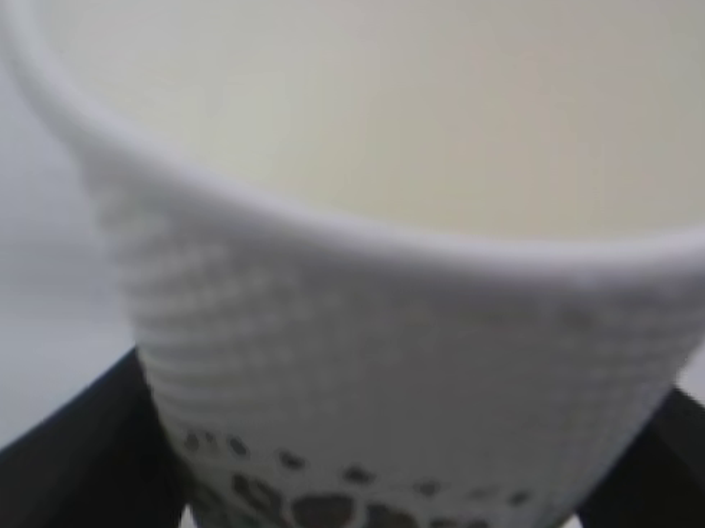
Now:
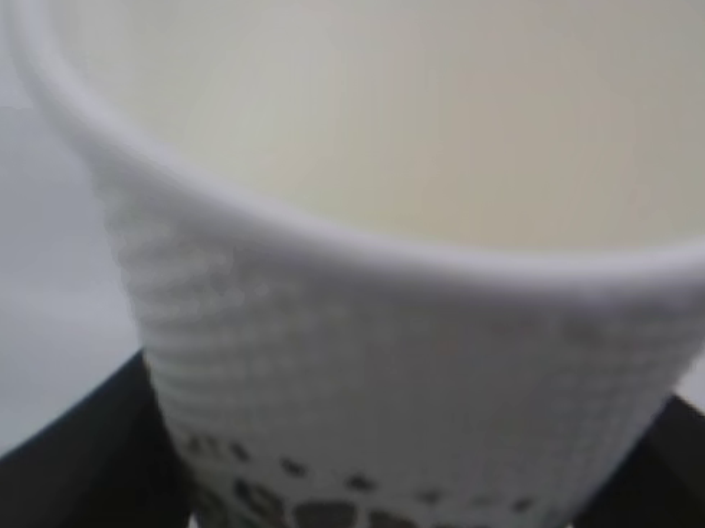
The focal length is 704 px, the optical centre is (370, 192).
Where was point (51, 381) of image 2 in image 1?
[108, 337]
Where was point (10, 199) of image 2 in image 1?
[65, 175]
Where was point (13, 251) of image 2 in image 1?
[70, 221]
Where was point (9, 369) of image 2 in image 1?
[69, 324]
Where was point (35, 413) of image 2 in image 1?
[94, 364]
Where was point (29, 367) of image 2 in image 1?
[88, 324]
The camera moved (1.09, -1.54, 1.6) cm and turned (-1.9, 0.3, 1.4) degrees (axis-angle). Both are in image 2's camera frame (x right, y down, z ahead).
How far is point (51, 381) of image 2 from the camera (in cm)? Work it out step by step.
Match in image 1: (108, 337)
Lens distortion: small
With the camera's turn undone = (108, 337) rotated by (1.9, -0.3, -1.4) degrees = (109, 319)
Shift in y = 319 - 381 = -62 px
Pixels from centre = 319 - 192 = 127 px
Depth = (focal length * move down - pixels from centre * move ahead) / shift = (704 * (-1.54) - 127 * 1.6) / (-62) = (-1084.16 - 203.2) / (-62) = -1287.36 / (-62) = 20.8 cm
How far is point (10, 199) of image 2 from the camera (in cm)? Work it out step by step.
Match in image 1: (65, 175)
Lens distortion: small
With the camera's turn undone = (65, 175) rotated by (1.9, -0.3, -1.4) degrees = (60, 159)
Shift in x = 60 - 10 = 50 px
Pixels from centre = 60 - 370 = -310 px
Depth = (focal length * move right - pixels from centre * move ahead) / shift = (704 * 1.09 - (-310) * 1.6) / 50 = (767.36 - (-496)) / 50 = 1263.36 / 50 = 25.3 cm
